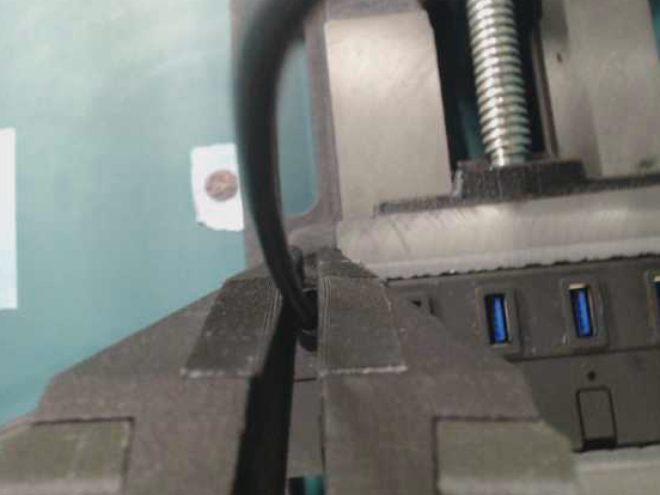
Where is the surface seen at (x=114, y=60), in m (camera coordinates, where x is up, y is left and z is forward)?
(0.064, 0.074, 0.269)

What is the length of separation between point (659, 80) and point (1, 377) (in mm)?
224

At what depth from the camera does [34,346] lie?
0.828 ft

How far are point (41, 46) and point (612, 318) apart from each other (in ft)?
0.680

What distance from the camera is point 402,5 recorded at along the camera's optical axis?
24.0 centimetres

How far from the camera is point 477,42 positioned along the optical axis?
8.71 inches

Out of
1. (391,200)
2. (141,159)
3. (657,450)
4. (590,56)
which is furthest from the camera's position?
(141,159)

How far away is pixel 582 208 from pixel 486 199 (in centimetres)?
2.4

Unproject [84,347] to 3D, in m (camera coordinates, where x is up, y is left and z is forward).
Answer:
(-0.032, 0.080, 0.252)

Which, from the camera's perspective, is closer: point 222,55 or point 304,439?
point 304,439

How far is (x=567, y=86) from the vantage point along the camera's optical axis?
0.754 feet

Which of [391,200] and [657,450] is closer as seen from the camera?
[657,450]

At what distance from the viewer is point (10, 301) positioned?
25.6 centimetres

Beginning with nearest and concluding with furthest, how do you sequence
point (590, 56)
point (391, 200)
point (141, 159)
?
point (391, 200), point (590, 56), point (141, 159)

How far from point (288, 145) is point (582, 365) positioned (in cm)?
12.2

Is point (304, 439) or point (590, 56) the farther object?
point (590, 56)

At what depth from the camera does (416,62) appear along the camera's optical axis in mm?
234

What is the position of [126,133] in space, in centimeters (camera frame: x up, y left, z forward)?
(3.9, 6.9, 26.4)

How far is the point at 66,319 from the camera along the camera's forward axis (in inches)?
9.98

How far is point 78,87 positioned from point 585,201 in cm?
17.2

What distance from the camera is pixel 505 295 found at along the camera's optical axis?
0.192 m

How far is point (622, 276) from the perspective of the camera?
0.629 ft

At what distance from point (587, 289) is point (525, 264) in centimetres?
1.6
